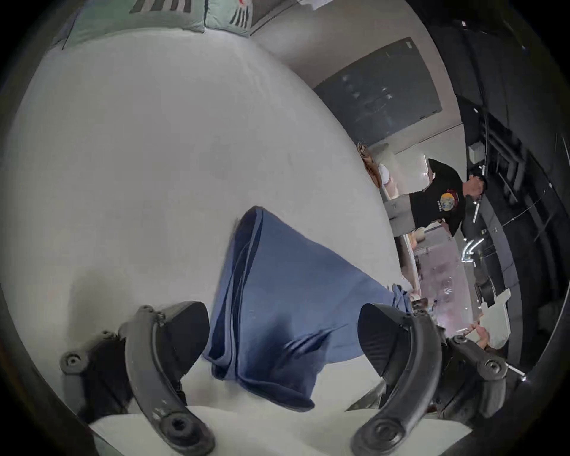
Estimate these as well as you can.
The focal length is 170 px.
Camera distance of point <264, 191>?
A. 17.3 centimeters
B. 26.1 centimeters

A.

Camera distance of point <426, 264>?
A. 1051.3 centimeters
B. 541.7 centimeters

B.

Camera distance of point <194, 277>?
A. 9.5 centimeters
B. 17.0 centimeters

A.

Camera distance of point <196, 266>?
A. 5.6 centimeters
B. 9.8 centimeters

B.

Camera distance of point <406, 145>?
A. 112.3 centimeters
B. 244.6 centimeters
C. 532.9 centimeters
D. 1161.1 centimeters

B.

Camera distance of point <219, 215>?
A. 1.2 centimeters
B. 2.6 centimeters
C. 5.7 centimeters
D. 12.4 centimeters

D.

